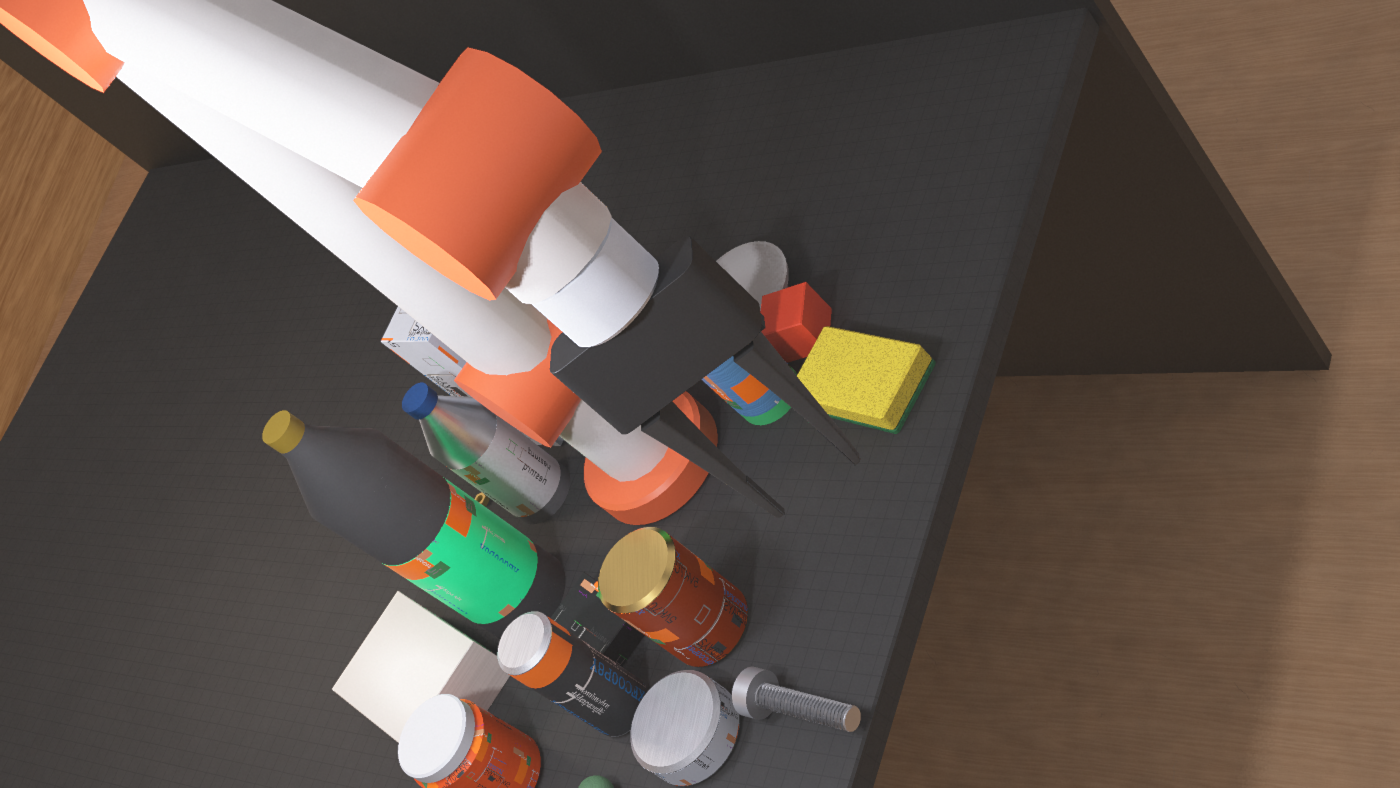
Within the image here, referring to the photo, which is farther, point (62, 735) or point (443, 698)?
point (62, 735)

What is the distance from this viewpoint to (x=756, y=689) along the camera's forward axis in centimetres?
130.4

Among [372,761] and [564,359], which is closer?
[564,359]

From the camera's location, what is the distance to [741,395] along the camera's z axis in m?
1.455

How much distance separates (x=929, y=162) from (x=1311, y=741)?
70.8cm

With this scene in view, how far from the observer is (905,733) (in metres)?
2.003

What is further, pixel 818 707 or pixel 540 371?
pixel 540 371

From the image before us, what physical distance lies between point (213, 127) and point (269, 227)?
1.091 m

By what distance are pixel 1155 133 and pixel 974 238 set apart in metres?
0.307

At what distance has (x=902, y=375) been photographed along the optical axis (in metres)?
1.386

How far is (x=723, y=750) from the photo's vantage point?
4.305 feet

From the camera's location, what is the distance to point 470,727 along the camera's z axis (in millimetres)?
1371

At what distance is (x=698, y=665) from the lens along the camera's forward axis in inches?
54.31

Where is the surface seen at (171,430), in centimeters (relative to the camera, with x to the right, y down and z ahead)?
(-63.7, 4.4, 207.8)

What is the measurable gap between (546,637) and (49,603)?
97.2 centimetres

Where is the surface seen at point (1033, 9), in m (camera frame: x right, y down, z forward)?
(0.301, -0.347, 1.554)

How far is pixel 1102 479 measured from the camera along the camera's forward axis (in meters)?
2.028

